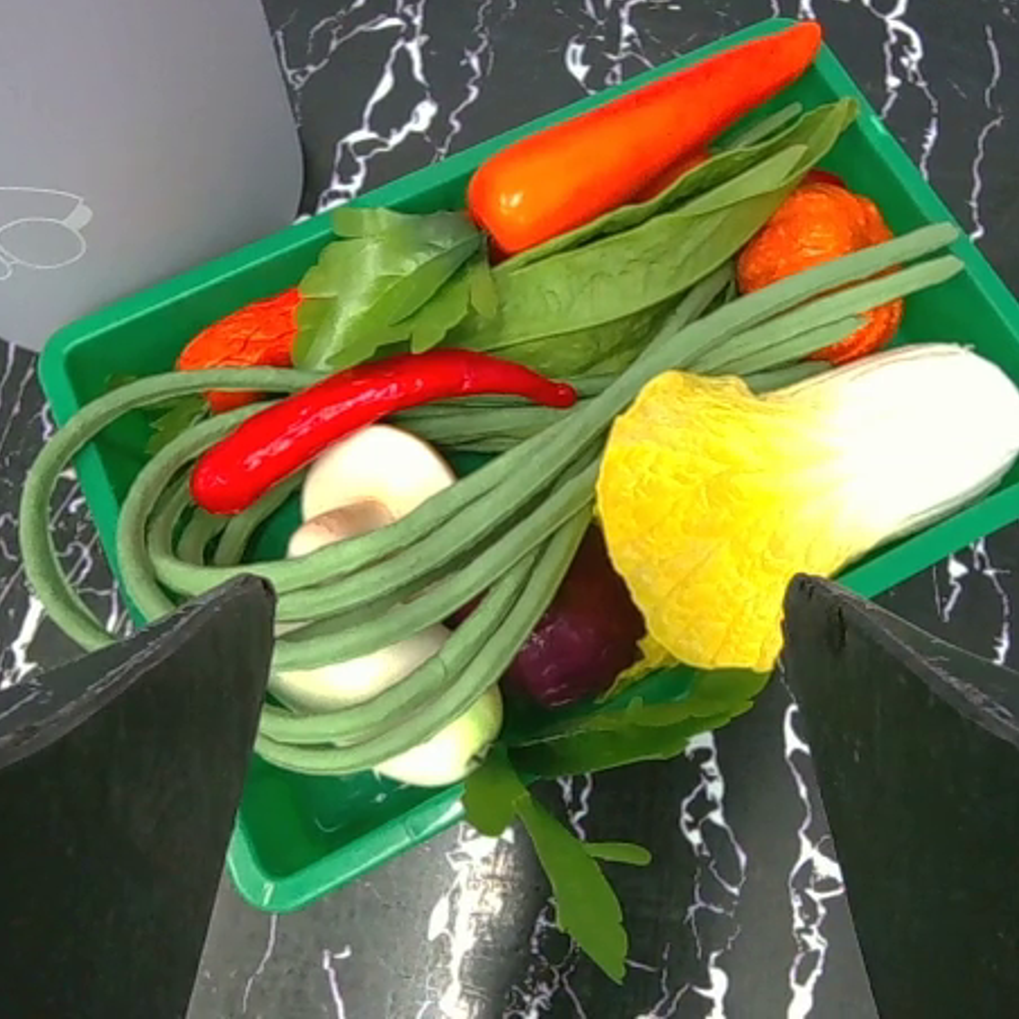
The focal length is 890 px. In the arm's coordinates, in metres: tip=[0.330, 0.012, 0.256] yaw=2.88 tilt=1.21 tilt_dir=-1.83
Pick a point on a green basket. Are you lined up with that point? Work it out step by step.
Green basket: at (309, 837)
Going straight down, the gripper lands at: (540, 712)
Gap right in the image: about -0.089 m
Gap up in the image: about -0.046 m
Image right, in the arm's axes = (cos(yaw), sin(yaw)) = (cos(2.88), sin(2.88)) = (-0.966, 0.259)
Image up, in the arm's axes = (-sin(yaw), cos(yaw)) = (-0.259, -0.966)
Move = gap right * image right + gap up * image up = -0.089 * (-0.966, 0.259) + (-0.046) * (-0.259, -0.966) = (0.098, 0.021) m
Target = tip + move = (0.330, 0.012) + (0.098, 0.021) = (0.428, 0.033) m
Distance to move = sqrt(0.098^2 + 0.021^2) = 0.100 m
Lined up (within 0.02 m)? 0.100 >= 0.02, so no
